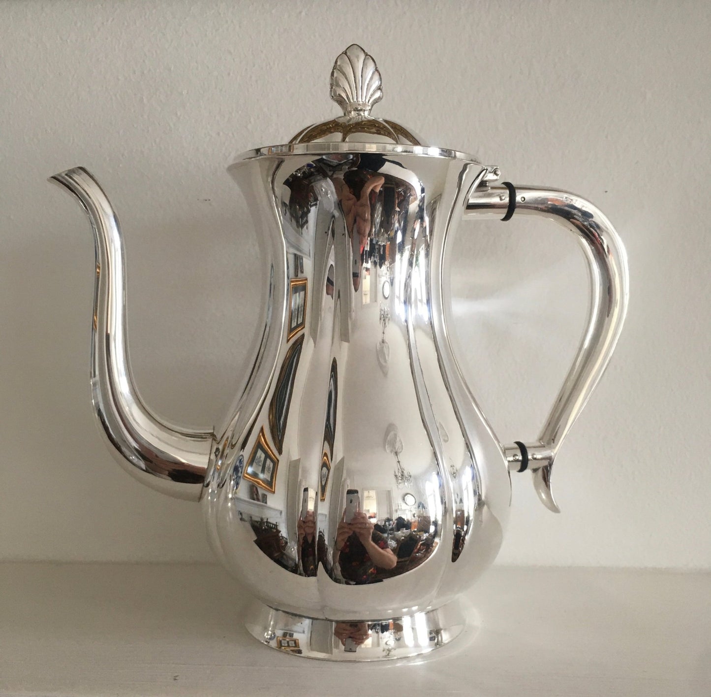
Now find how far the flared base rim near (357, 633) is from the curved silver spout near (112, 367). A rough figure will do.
146 millimetres.
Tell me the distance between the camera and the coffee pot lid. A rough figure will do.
462 millimetres.
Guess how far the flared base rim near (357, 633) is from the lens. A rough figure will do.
435 millimetres.
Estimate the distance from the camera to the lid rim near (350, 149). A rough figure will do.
414 millimetres.
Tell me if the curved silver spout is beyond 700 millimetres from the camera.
Nope.
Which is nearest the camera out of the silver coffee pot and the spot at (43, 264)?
The silver coffee pot.
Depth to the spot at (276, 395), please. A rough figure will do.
431 millimetres.
